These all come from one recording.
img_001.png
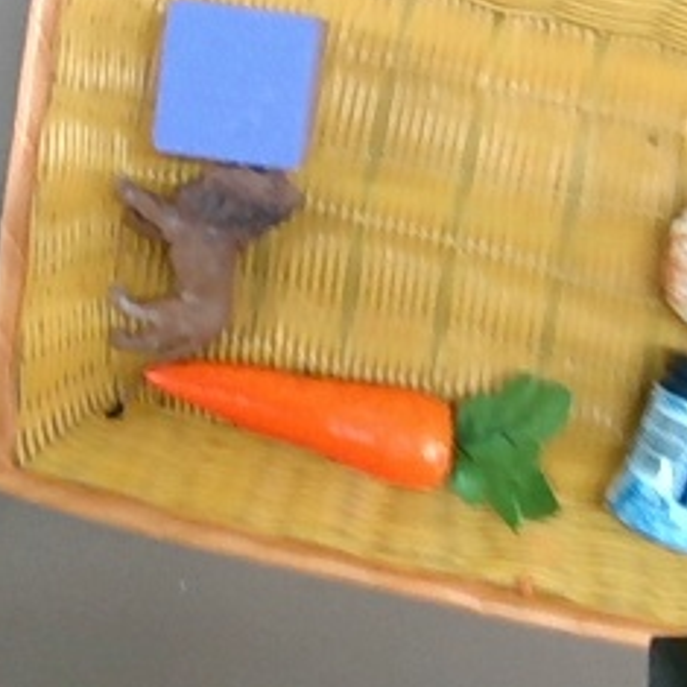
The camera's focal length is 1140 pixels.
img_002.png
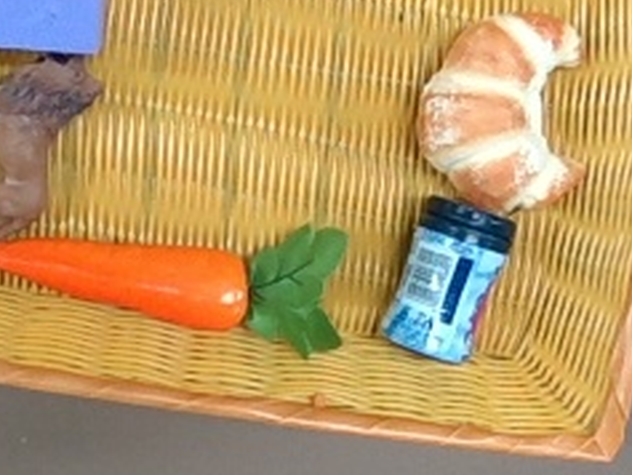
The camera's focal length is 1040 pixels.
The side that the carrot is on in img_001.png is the right.
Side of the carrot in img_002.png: left.
